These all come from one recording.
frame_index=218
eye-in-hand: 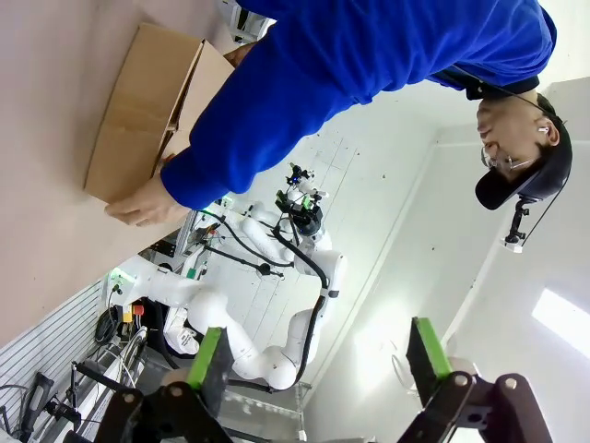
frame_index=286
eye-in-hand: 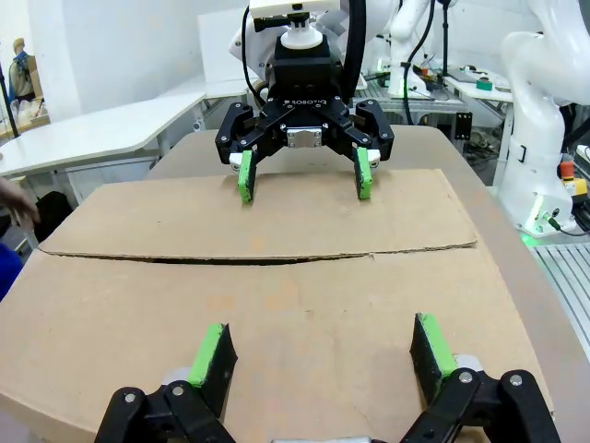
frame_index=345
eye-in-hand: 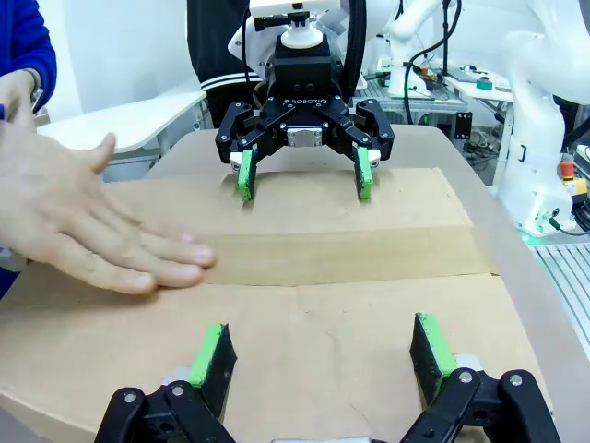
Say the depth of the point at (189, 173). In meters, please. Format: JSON {"result_m": 0.563}
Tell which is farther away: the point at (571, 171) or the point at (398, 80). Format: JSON {"result": "point at (398, 80)"}
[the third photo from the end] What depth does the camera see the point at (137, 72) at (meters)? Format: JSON {"result_m": 0.370}
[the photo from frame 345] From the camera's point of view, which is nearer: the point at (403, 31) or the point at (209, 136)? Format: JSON {"result": "point at (209, 136)"}
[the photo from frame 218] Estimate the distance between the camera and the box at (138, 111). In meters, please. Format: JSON {"result_m": 0.382}
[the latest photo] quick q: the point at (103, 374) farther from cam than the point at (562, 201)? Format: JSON {"result": false}
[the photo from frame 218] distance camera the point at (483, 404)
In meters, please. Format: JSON {"result_m": 0.081}
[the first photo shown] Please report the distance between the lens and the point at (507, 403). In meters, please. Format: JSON {"result_m": 0.076}
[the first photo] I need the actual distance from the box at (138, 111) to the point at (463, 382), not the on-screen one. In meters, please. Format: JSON {"result_m": 0.432}
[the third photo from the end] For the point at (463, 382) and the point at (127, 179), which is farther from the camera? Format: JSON {"result": "point at (127, 179)"}
